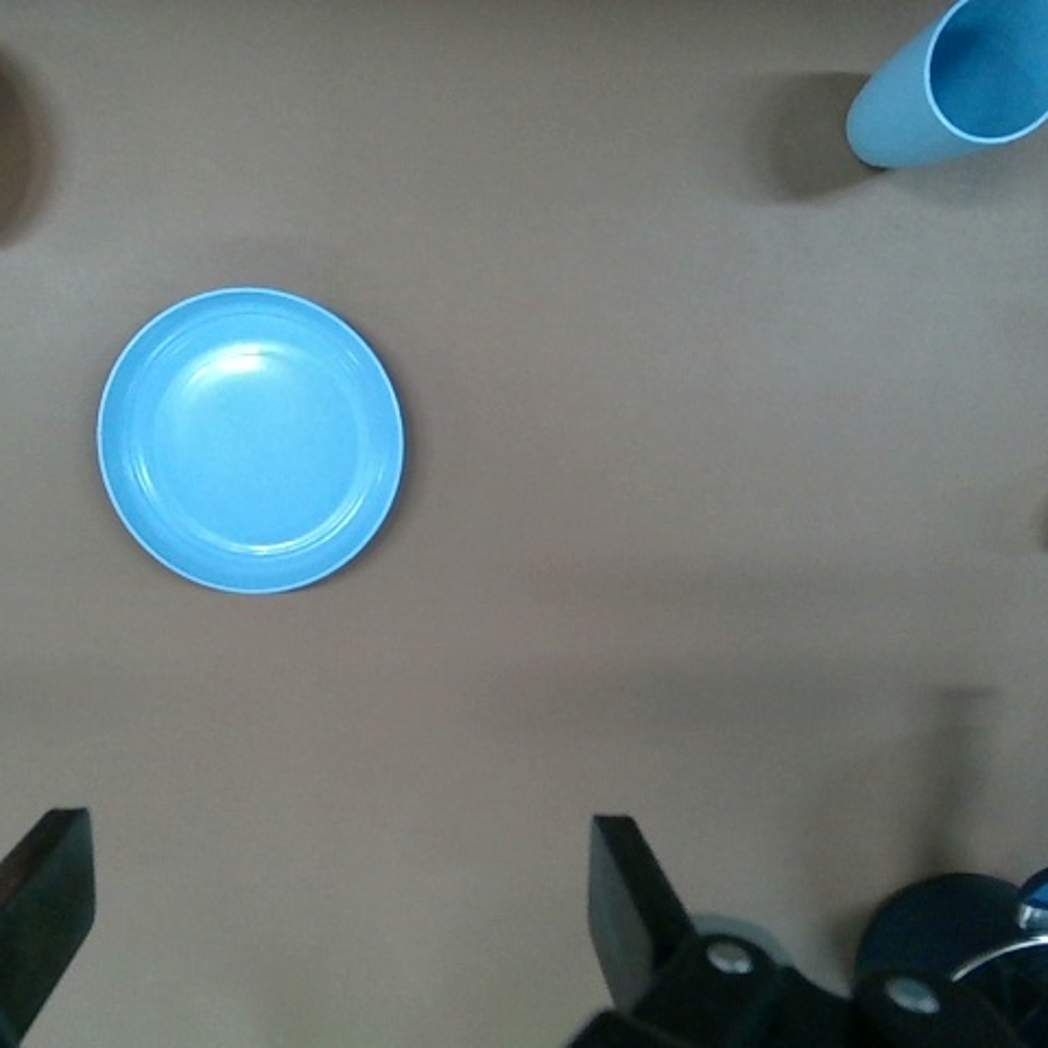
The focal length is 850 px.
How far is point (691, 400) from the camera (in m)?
0.571
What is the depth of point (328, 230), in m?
0.550
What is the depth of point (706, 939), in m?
0.110
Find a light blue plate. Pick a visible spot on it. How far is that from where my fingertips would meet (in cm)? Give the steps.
Where the fingertips would meet: pixel (349, 835), depth ≈ 16.4 cm
Light blue plate: pixel (252, 437), depth ≈ 56.5 cm
Ahead = object depth − fingertip depth = 56.5 − 16.4 = 40.1 cm
Right of the fingertips ≈ -9.1 cm
Down from the fingertips ≈ -12.0 cm
Straight-line distance = √(ahead² + right² + down²) = √(40.1² + (-9.1)² + (-12.0)²) = 42.8 cm
